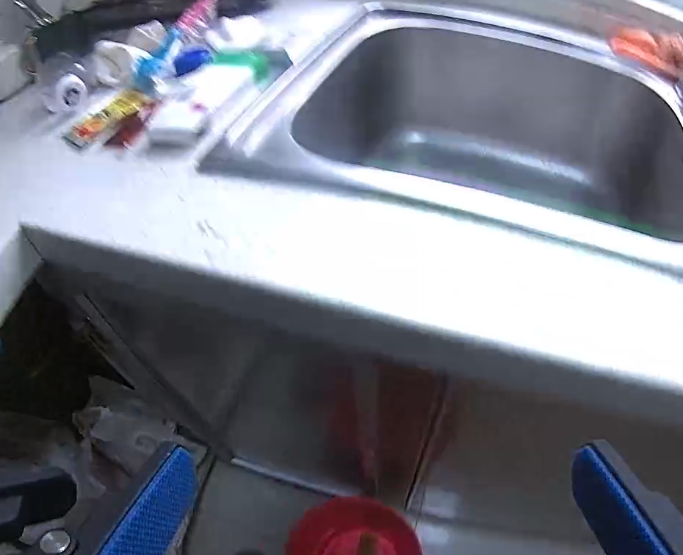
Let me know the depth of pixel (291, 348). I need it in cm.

The depth of pixel (291, 348) is 34.7 centimeters.

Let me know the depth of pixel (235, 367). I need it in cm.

The depth of pixel (235, 367) is 41.7 centimeters.

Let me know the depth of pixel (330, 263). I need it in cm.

The depth of pixel (330, 263) is 25.3 centimeters.

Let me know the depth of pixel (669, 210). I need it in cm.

The depth of pixel (669, 210) is 37.0 centimeters.

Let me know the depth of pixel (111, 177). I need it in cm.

The depth of pixel (111, 177) is 32.8 centimeters.

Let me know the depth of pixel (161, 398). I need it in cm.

The depth of pixel (161, 398) is 63.3 centimeters.

